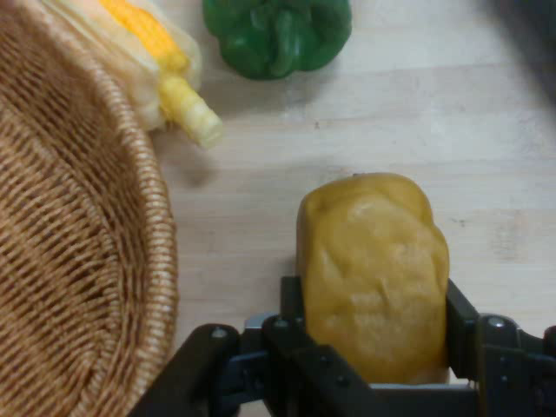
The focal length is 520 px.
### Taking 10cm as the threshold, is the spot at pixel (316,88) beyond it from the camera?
Yes.

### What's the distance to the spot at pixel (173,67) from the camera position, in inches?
Approximately 8.9in.

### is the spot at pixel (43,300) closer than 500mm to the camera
Yes.

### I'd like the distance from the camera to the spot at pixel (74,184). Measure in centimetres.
Approximately 25.6cm.

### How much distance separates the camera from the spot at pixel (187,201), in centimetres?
Approximately 25.6cm.

